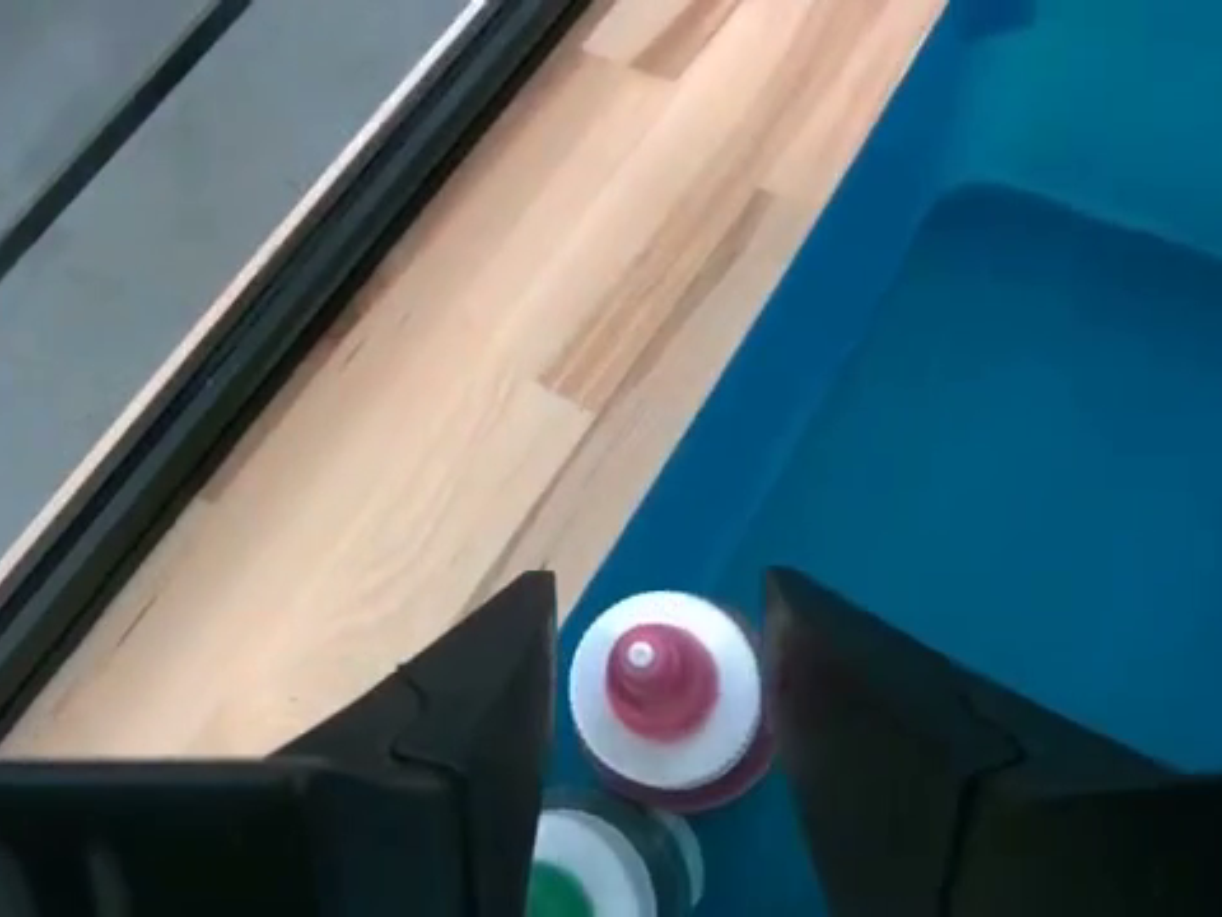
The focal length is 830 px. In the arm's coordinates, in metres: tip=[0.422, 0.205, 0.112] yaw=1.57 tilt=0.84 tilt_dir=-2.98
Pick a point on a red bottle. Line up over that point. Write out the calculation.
Red bottle: pixel (660, 694)
Going straight down, the gripper lands at: (667, 618)
Offset right in the image ≈ -0.001 m
Offset up in the image ≈ -0.010 m
Image right, in the arm's axes = (cos(yaw), sin(yaw)) = (cos(1.57), sin(1.57)) = (0.001, 1.000)
Image up, in the arm's axes = (-sin(yaw), cos(yaw)) = (-1.000, 0.001)
Move = offset right × image right + offset up × image up = -0.001 × (0.001, 1.000) + (-0.010) × (-1.000, 0.001) = (0.010, -0.001) m
New position = tip + move = (0.422, 0.205) + (0.010, -0.001) = (0.432, 0.204) m
Distance to move = √(0.010² + (-0.001)²) = 0.010 m
Lined up before the move (within 0.02 m)? 0.010 < 0.02, so yes
